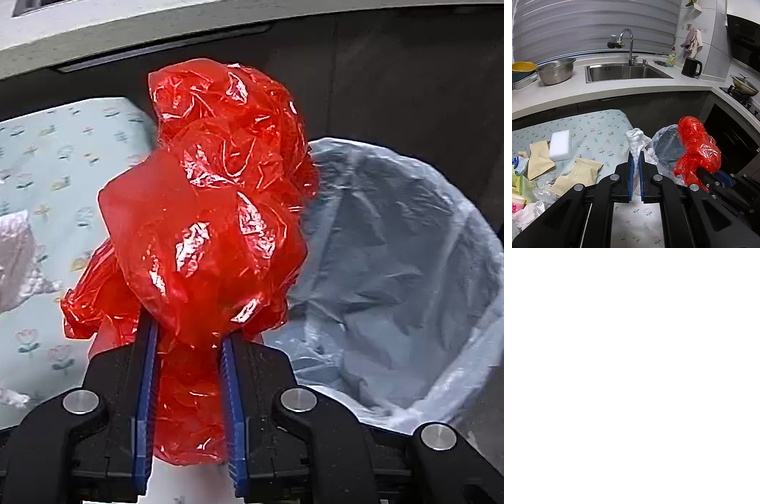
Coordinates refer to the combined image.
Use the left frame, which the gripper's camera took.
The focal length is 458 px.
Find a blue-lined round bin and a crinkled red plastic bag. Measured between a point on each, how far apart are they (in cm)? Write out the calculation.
Blue-lined round bin: at (400, 287), depth ≈ 43.1 cm
Crinkled red plastic bag: at (208, 222), depth ≈ 10.5 cm
Offset across the image ≈ 22.8 cm
Depth offset = 43.1 - 10.5 = 32.6 cm
Straight-line distance = √(offset across the image² + depth offset²) = √(22.8² + 32.6²) = 39.8 cm
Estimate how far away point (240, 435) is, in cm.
7.1
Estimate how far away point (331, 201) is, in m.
0.420
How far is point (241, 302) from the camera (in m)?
0.102
